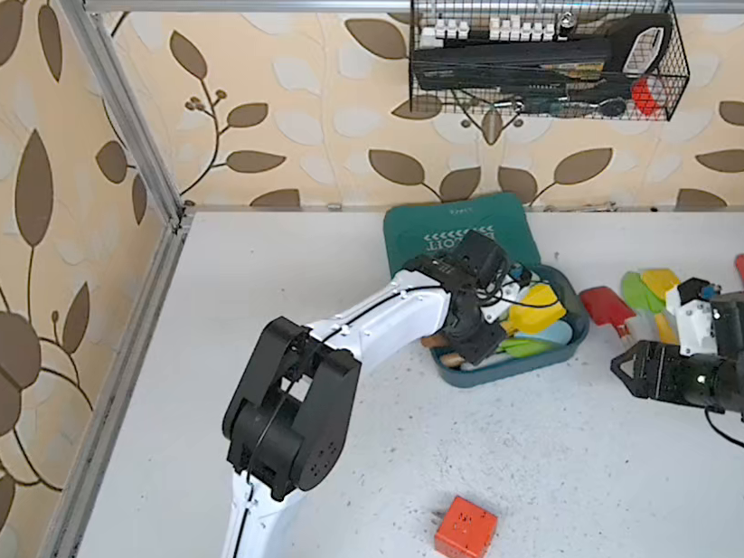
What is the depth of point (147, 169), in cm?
118.0
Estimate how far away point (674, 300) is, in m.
0.793
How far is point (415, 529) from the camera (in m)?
0.868
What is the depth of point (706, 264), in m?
1.147
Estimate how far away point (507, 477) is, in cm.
91.3
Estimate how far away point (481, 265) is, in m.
0.810
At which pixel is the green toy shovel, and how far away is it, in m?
(632, 282), 1.121 m
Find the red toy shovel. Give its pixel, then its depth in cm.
(602, 302), 109.5 cm
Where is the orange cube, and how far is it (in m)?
(466, 534), 0.809 m
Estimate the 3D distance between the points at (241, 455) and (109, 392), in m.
0.591
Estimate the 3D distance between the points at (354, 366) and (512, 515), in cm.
43.1
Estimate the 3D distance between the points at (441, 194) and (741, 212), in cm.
54.8
